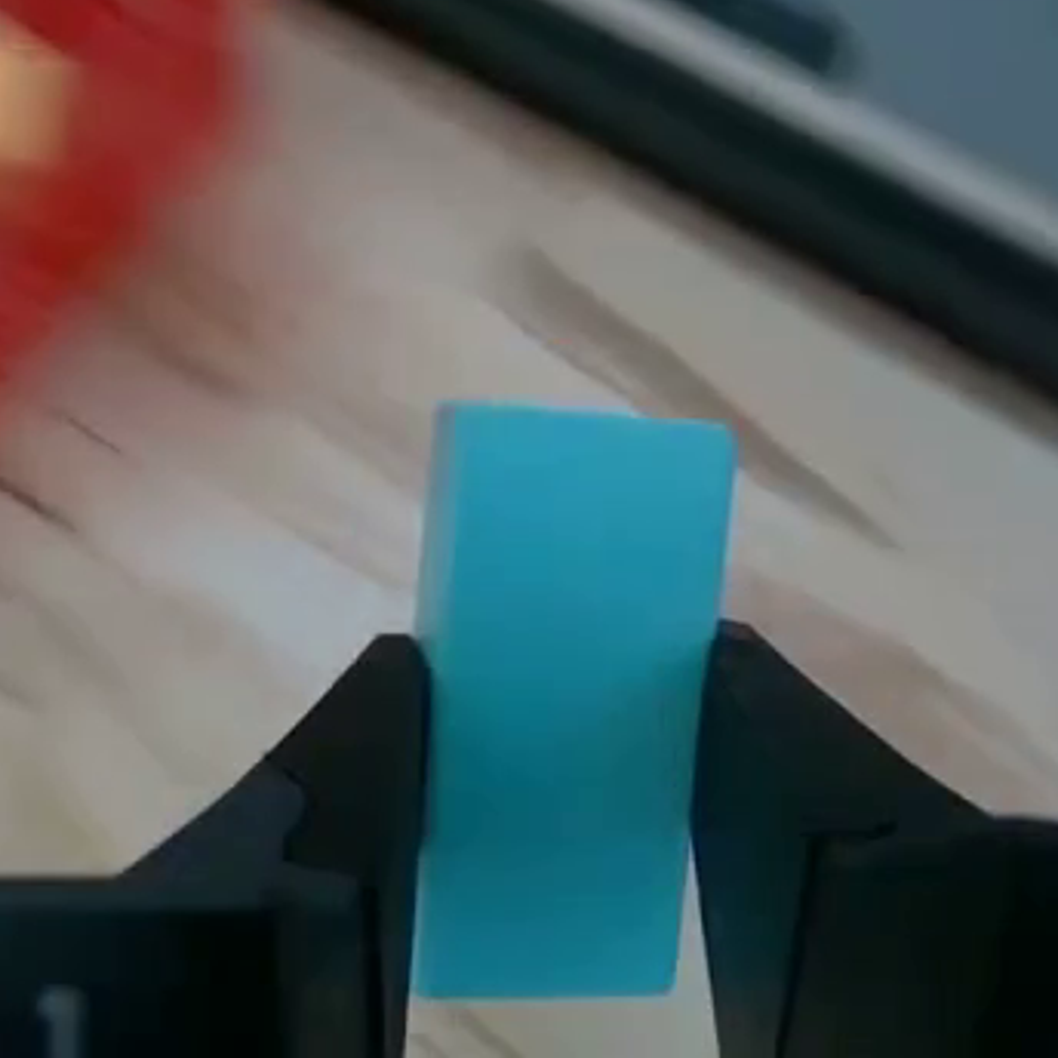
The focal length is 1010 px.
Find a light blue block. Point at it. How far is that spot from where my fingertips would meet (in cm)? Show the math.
Where the fingertips would meet: pixel (513, 682), depth ≈ 10.9 cm
Light blue block: pixel (579, 499), depth ≈ 9.0 cm
Ahead = object depth − fingertip depth = 9.0 − 10.9 = -1.9 cm
Right of the fingertips ≈ 0.4 cm
Down from the fingertips ≈ -2.0 cm
Distance = √(ahead² + right² + down²) = √((-1.9)² + 0.4² + (-2.0)²) = 2.8 cm
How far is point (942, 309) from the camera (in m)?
0.22
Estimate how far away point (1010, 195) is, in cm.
22.5
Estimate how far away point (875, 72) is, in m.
0.24
